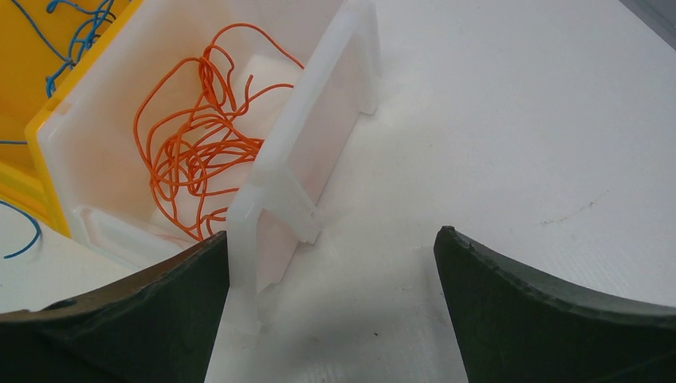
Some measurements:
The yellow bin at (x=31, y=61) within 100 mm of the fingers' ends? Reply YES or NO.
NO

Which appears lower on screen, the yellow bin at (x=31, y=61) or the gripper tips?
the gripper tips

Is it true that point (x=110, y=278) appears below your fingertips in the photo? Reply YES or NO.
YES

